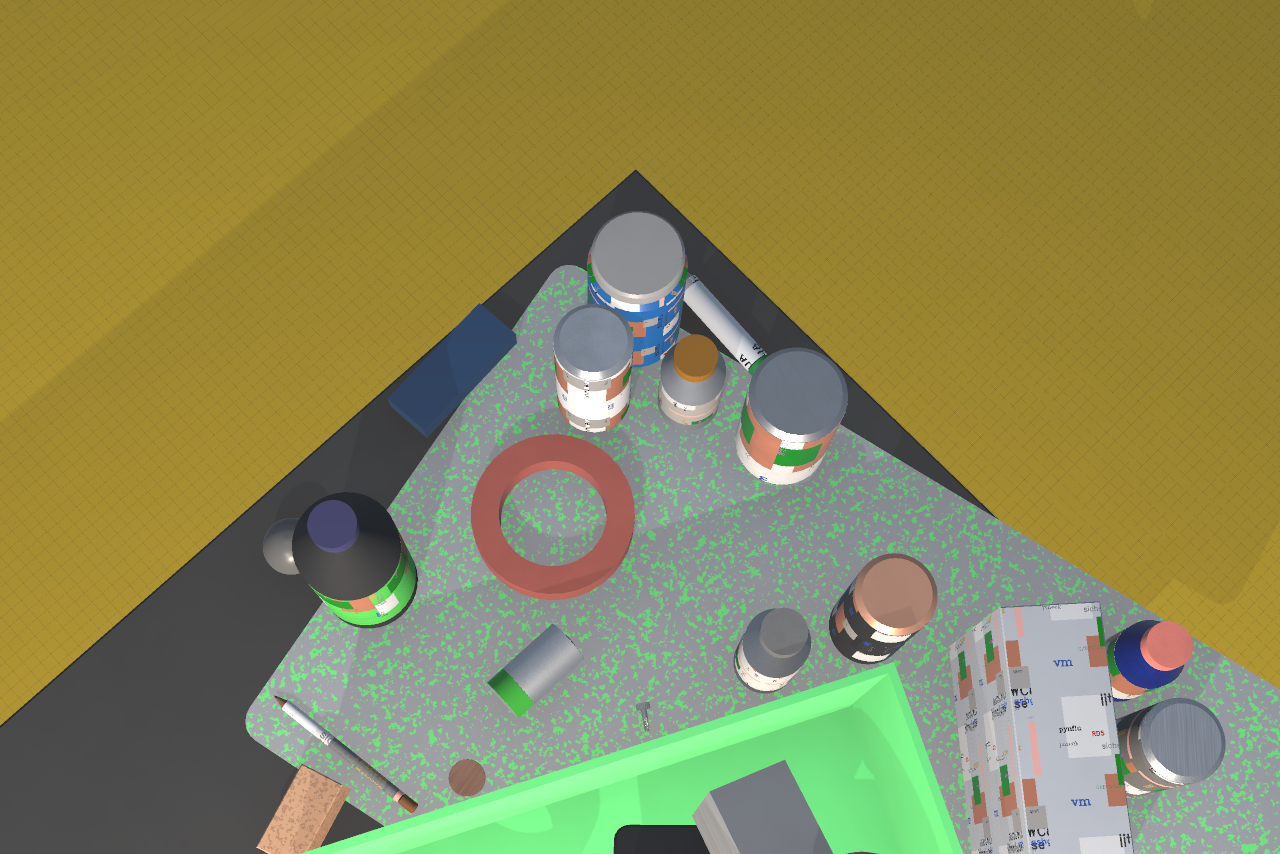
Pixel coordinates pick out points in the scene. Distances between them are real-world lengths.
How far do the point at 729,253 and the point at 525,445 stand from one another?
3.146 feet

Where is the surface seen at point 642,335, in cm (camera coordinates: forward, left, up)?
(119.0, -0.2, 6.3)

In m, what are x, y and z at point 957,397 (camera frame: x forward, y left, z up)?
(2.088, -0.386, 0.036)

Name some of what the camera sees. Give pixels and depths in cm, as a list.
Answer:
- bottle (1146, 657): 110.4 cm

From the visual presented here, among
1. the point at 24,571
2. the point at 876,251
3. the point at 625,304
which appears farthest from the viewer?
the point at 876,251

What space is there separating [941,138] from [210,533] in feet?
3.371

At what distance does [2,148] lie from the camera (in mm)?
2148

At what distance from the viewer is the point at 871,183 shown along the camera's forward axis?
2.164 metres

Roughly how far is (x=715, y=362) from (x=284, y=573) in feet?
1.098

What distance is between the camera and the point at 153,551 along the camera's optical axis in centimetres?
201.2

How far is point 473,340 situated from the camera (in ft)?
4.087

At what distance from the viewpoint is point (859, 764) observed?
3.891ft

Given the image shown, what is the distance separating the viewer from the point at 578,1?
222.4 centimetres

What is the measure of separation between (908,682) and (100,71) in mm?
1452

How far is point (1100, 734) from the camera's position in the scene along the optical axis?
1.039m

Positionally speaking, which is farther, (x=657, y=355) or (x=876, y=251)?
(x=876, y=251)

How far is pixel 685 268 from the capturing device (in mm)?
1152

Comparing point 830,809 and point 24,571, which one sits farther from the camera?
point 24,571
